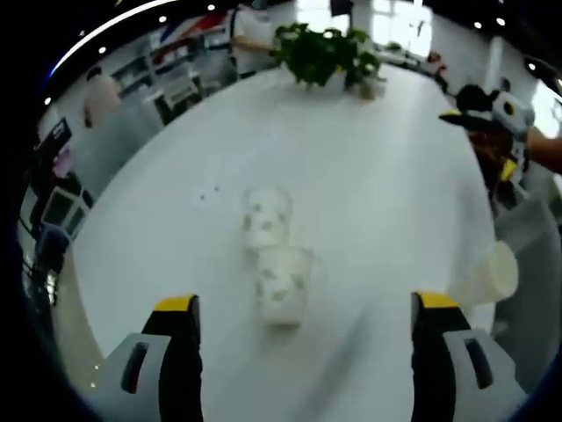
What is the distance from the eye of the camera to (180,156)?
44.6 cm

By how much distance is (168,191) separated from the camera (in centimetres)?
36.6

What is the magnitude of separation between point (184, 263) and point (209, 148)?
12.81 inches

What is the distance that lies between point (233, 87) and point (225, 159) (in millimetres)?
728

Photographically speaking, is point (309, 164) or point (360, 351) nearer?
point (360, 351)

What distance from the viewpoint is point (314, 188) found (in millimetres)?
331

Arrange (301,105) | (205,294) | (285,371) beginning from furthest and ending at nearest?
(301,105)
(205,294)
(285,371)

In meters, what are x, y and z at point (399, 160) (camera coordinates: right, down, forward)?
(0.226, -0.127, 0.367)

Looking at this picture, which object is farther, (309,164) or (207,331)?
(309,164)

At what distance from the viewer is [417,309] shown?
0.263ft

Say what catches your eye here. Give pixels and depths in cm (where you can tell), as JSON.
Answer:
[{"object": "potted green plant", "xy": [325, 53]}, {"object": "white table", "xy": [386, 193], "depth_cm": 31.4}]

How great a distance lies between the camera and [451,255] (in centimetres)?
23.5

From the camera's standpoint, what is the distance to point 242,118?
0.528 metres

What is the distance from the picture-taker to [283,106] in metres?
0.553

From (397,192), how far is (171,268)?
1.408 feet

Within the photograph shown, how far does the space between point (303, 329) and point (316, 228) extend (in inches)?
5.87

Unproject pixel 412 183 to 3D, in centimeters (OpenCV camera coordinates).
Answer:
(22.8, -6.7, 32.7)

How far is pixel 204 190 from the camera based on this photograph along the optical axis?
1.155 feet
